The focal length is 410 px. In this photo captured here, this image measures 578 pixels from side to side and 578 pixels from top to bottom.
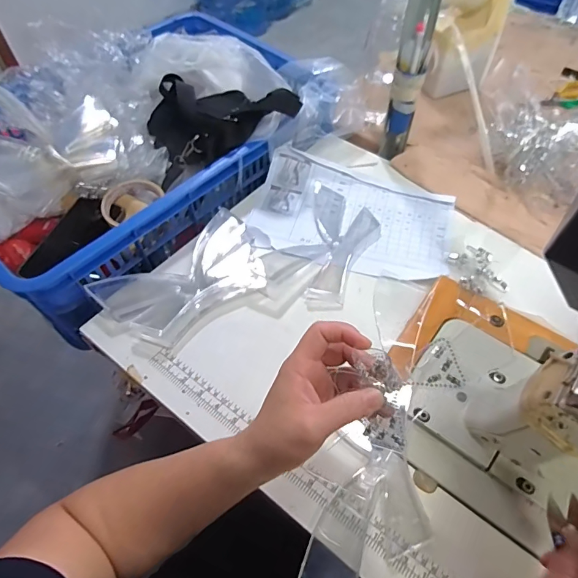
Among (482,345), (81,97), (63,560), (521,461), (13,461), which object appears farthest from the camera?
(13,461)

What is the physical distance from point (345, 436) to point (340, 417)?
0.504 feet

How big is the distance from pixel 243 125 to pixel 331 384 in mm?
443

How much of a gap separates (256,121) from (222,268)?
0.777ft

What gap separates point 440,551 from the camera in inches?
15.02

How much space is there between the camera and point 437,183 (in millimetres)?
672

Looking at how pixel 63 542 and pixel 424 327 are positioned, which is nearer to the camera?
pixel 63 542

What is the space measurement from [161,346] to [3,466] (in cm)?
92.0

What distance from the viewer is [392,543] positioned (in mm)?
372

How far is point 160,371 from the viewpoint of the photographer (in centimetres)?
47.3

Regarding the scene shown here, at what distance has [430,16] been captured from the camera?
55.0 cm

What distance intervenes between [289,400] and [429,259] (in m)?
0.361

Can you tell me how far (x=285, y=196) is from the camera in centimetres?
64.5

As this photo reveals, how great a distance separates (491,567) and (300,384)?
269 mm

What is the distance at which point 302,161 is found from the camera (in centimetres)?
66.8

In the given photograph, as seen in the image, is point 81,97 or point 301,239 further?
point 81,97

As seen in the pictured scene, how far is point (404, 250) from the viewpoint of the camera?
581mm

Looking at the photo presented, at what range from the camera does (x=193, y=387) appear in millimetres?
462

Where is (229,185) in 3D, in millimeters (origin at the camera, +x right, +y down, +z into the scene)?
(-94, -163, 657)

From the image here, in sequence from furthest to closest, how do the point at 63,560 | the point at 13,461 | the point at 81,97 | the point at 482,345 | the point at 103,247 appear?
the point at 13,461
the point at 81,97
the point at 103,247
the point at 482,345
the point at 63,560

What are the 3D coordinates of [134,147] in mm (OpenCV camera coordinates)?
(-226, -206, 613)

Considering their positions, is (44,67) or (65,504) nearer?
(65,504)

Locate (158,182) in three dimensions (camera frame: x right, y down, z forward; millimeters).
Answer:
(-202, -164, 645)
